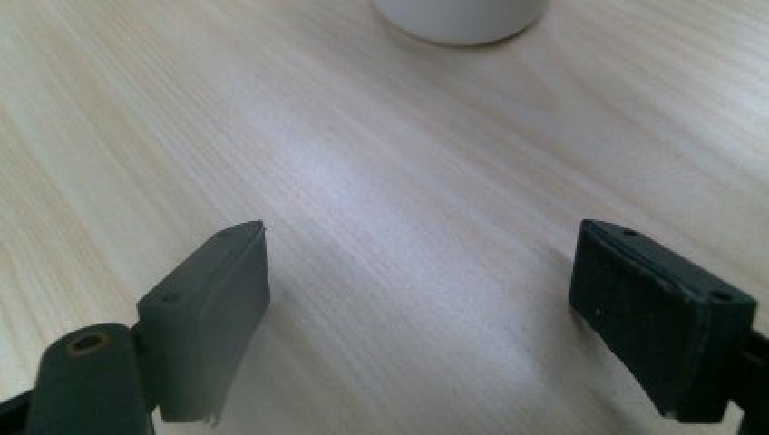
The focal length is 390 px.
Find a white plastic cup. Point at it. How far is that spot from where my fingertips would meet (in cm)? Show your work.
Where the fingertips would meet: at (414, 247), depth ≈ 11.2 cm
White plastic cup: at (445, 22), depth ≈ 12.9 cm
Ahead = object depth − fingertip depth = 12.9 − 11.2 = 1.7 cm
Right of the fingertips ≈ 1.2 cm
Down from the fingertips ≈ -7.3 cm
Straight-line distance = √(ahead² + right² + down²) = √(1.7² + 1.2² + (-7.3)²) = 7.6 cm
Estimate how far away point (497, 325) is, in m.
0.102
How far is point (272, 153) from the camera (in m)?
0.126
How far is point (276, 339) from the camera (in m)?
0.103
